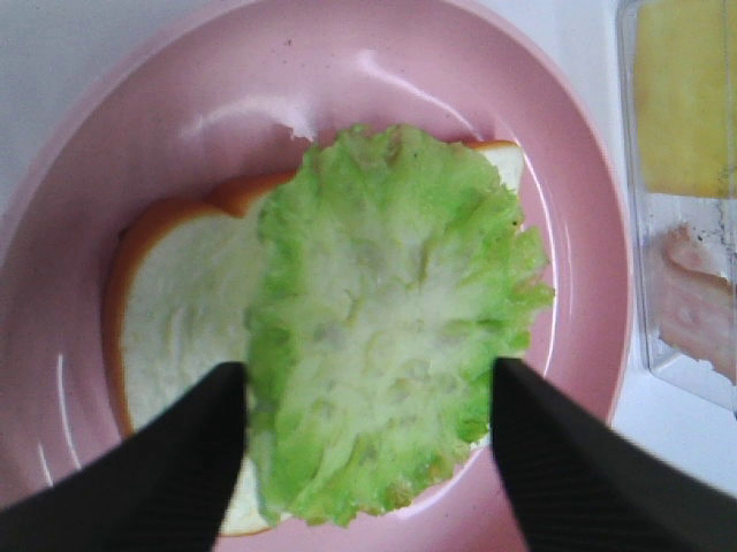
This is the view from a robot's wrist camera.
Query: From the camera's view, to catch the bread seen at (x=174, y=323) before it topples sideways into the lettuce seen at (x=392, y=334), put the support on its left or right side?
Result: Right.
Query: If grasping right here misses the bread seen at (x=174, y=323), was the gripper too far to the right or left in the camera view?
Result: Right.
